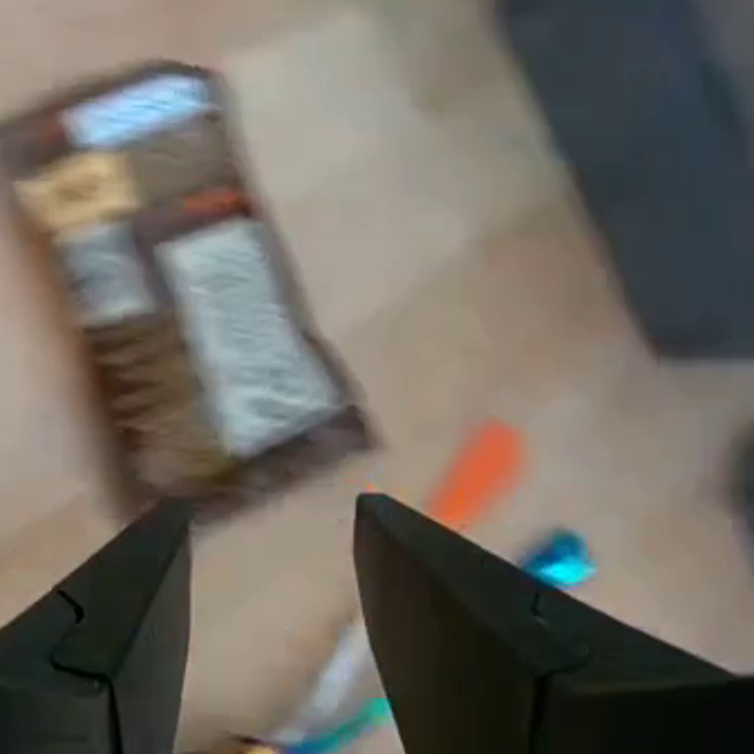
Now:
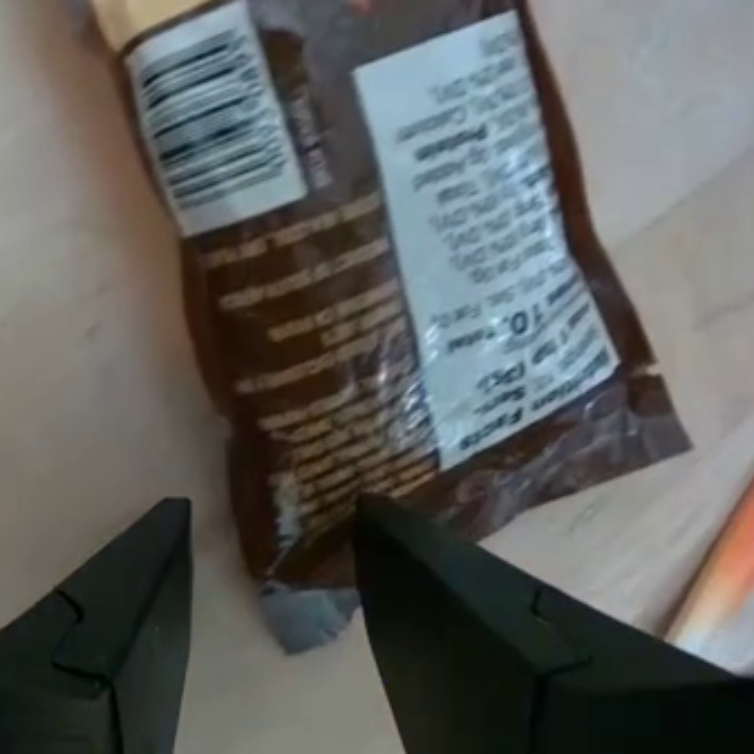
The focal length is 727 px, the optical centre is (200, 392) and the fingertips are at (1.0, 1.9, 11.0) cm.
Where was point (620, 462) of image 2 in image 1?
[335, 450]
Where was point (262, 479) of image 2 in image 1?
[131, 452]
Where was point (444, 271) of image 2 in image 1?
[226, 347]
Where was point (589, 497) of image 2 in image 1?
[322, 477]
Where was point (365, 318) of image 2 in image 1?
[181, 371]
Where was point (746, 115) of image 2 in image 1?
[413, 263]
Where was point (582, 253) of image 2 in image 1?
[312, 338]
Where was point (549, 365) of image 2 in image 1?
[297, 401]
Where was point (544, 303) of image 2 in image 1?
[290, 366]
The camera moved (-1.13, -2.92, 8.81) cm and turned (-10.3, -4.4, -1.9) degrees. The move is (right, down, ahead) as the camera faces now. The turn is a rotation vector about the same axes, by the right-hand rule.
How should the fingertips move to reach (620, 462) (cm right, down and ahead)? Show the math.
In image 1: (335, 450)
Lens distortion: small
With the camera's turn undone = (335, 450) rotated by (10.3, 4.4, 1.9) degrees = (394, 324)
Parallax in x = 394 − 620 = -226 px
Pixels from centre = 394 − 200 = 194 px
Depth = (focal length × move right − pixels from centre × move ahead) ÷ parallax = (727 × (-1.13) − 194 × 8.81) ÷ (-226) = (-821.51 − 1709.14) ÷ (-226) = -2530.65 ÷ (-226) = 11.2 cm
Right of the camera = (x − centre x) × depth ÷ focal length = (620 − 200) × 11.2 ÷ 727 = 6.5 cm
Down from the camera = (y − centre y) × depth ÷ focal length = (462 − 392) × 11.2 ÷ 727 = 1.1 cm
Offset = (right, down, depth) − fingertips = (6.5, 1.1, 11.2) − (1.0, 1.9, 11.0) = (5.5, -0.8, 0.2) cm
Would closing now pinch that exact spot? no
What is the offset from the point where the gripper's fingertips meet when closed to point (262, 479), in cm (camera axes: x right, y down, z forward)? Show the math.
In image 1: (131, 452)
Lens distortion: small
With the camera's turn undone = (131, 452) rotated by (10.3, 4.4, 1.9) degrees = (187, 320)
Parallax in y = 320 − 479 = -159 px
Pixels from centre = 320 − 392 = -72 px
Depth = (focal length × move down − pixels from centre × move ahead) ÷ parallax = (727 × (-2.92) − (-72) × 8.81) ÷ (-159) = (-2122.84 − (-634.32)) ÷ (-159) = -1488.52 ÷ (-159) = 9.4 cm
Right of the camera = (x − centre x) × depth ÷ focal length = (262 − 200) × 9.4 ÷ 727 = 0.8 cm
Down from the camera = (y − centre y) × depth ÷ focal length = (479 − 392) × 9.4 ÷ 727 = 1.1 cm
Offset = (right, down, depth) − fingertips = (0.8, 1.1, 9.4) − (1.0, 1.9, 11.0) = (-0.2, -0.8, -1.6) cm
Would closing now pinch that exact spot? maybe
